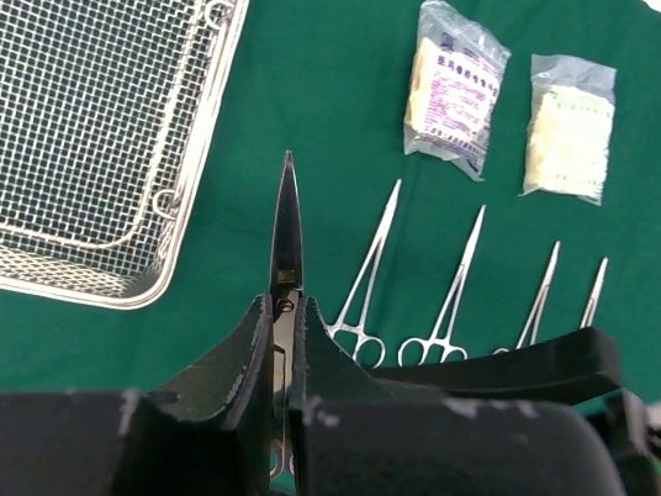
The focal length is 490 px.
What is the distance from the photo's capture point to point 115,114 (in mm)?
311

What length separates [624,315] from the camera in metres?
0.512

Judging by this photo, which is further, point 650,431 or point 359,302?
point 359,302

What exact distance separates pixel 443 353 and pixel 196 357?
217 millimetres

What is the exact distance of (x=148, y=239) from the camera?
1.083 ft

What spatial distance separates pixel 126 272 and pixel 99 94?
0.118 meters

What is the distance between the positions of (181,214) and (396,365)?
239 mm

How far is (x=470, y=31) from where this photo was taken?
0.371 meters

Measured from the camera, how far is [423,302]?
42.2 cm

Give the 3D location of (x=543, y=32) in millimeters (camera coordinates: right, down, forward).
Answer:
(181, -184, 419)

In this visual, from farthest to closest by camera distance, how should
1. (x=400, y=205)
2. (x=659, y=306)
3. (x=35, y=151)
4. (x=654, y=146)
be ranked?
(x=659, y=306)
(x=654, y=146)
(x=400, y=205)
(x=35, y=151)

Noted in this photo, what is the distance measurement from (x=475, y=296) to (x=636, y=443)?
11.58 inches

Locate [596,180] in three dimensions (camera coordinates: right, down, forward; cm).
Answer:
(23.4, -5.9, 43.7)

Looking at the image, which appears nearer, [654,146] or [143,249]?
[143,249]

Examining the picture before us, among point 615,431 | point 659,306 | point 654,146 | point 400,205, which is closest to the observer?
point 615,431

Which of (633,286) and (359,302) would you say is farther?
(633,286)

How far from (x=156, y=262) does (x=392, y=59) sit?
232 millimetres

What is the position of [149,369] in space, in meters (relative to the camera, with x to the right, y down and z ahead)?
(-0.132, 0.089, 0.348)

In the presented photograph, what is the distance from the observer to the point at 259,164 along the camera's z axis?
0.352 metres

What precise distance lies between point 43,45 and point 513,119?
14.20 inches

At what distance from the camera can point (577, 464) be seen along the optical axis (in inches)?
1.22

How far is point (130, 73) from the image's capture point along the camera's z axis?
1.018 ft

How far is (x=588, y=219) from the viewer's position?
0.473 m
